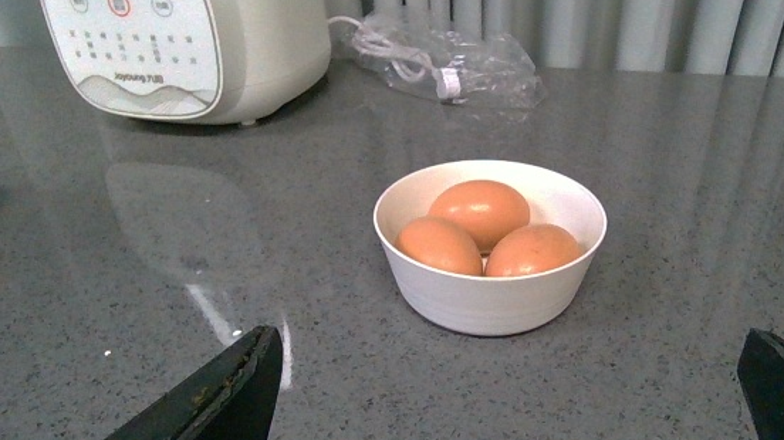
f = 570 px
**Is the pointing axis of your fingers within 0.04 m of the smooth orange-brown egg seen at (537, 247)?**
no

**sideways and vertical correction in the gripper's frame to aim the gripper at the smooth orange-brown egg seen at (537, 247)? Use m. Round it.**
right by 0.03 m and down by 0.08 m

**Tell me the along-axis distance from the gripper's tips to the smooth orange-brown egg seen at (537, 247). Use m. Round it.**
0.15 m

